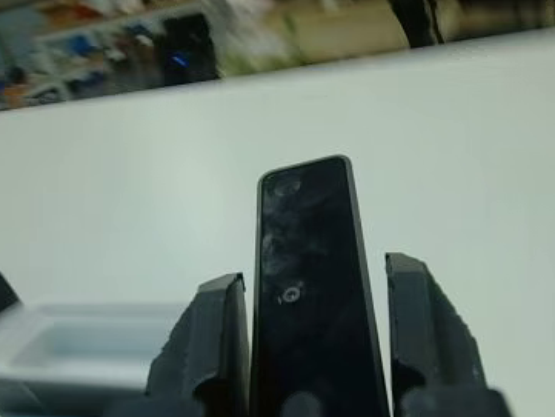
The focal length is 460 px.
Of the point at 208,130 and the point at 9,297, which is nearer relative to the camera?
the point at 9,297

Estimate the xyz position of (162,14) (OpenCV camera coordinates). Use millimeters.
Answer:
(-667, -1115, 3007)

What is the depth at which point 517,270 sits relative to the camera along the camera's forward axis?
201 mm

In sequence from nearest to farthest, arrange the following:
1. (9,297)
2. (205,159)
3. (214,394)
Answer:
(214,394) < (9,297) < (205,159)

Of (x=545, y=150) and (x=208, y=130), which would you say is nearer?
(x=545, y=150)

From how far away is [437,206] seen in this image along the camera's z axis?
26.9 centimetres

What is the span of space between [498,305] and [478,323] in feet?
0.046

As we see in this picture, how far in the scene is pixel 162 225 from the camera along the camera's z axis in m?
0.330

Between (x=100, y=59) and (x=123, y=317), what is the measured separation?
12.833 feet

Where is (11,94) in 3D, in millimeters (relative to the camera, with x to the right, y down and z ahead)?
(-1876, -779, 3598)

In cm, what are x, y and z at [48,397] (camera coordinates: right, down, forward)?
(-9.1, 7.5, 17.9)

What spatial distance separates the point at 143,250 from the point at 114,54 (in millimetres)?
3726

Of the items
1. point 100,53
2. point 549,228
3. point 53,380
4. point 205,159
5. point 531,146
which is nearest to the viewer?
point 53,380

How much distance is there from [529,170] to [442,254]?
0.343ft

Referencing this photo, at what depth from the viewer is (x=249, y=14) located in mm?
2514

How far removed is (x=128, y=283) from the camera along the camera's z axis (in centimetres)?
26.8

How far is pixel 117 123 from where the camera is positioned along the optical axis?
0.641 meters

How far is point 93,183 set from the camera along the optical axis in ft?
1.456

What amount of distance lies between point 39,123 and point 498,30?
194.7 cm

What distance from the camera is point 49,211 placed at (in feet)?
1.318

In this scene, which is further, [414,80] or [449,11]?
[449,11]

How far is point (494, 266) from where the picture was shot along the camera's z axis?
0.208 meters

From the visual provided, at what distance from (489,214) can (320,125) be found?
231mm
